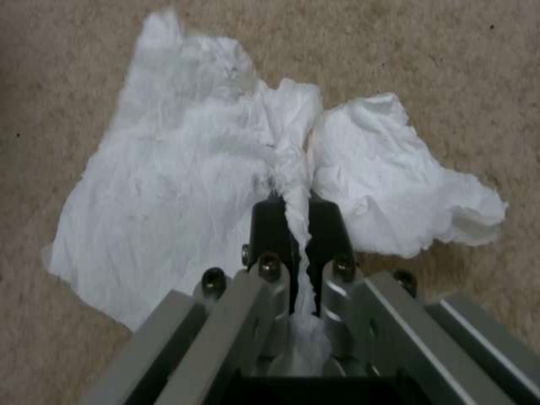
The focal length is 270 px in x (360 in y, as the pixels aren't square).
Input: Distance from the surface at (x=482, y=81) to the tissue @ (x=298, y=225)? Round it. Reply in plain English.
Output: Close to 14 cm.
Input: Straight-line distance, the surface at (x=386, y=150) to the surface at (x=242, y=319)? Round it. Reply in plain English.
Output: That's roughly 10 cm.
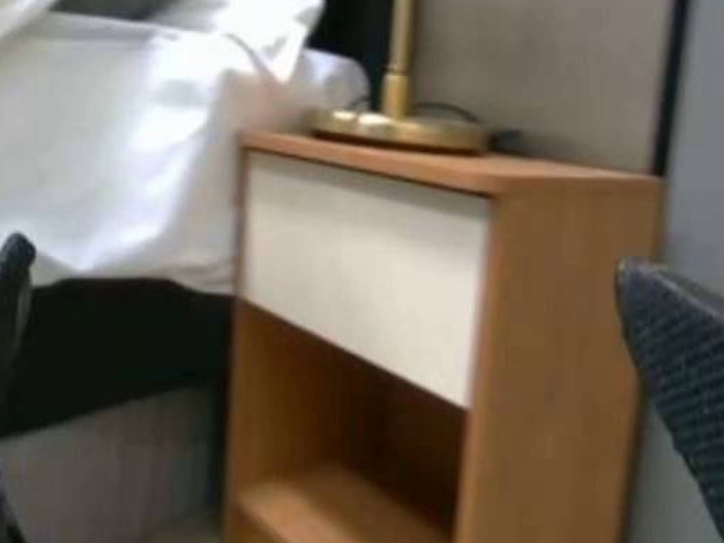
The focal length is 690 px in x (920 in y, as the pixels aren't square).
Input: Distance from the brass lamp @ (x=401, y=113) to the surface at (x=101, y=352)? Round it. Reply in plain English.
Output: Close to 40 cm.
Input: Straight-line distance, the surface at (x=516, y=154) to the surface at (x=193, y=380)? Round it. Reply in plain English.
Output: That's roughly 47 cm.
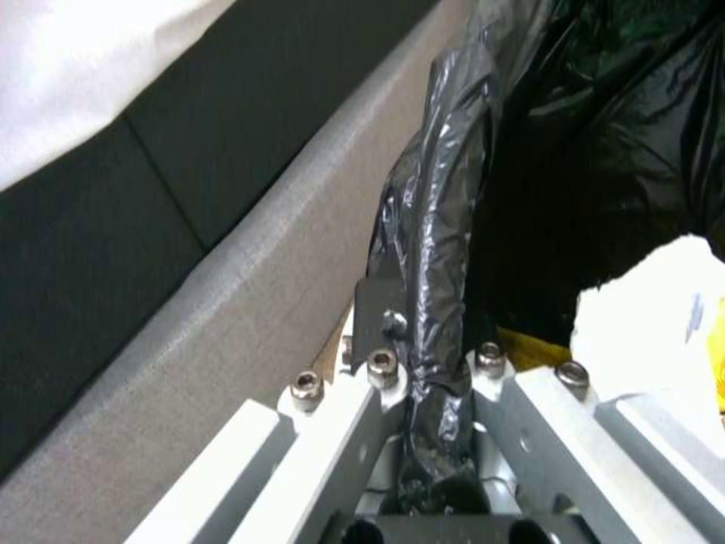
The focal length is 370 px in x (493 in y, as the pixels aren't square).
Input: Distance from the surface at (x=196, y=326) to the surface at (x=391, y=119)? Round it. Reply in plain English.
Output: Close to 29 cm.
Input: Straight-line distance, the surface at (x=384, y=119) to the surface at (x=218, y=56)? Round it. Reply in plain English.
Output: That's roughly 21 cm.
